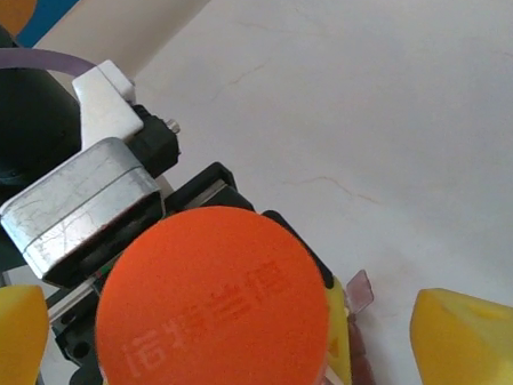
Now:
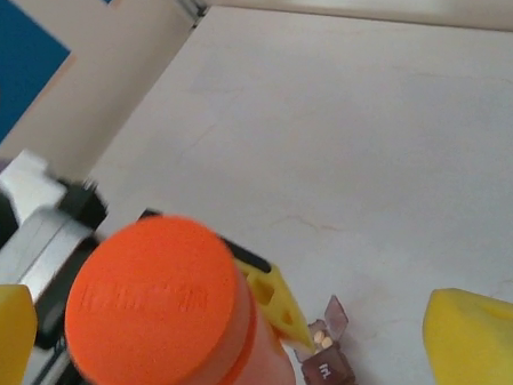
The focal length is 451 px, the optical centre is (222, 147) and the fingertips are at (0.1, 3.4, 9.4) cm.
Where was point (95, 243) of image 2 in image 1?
[159, 198]
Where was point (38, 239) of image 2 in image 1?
[97, 176]
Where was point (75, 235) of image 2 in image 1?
[140, 187]
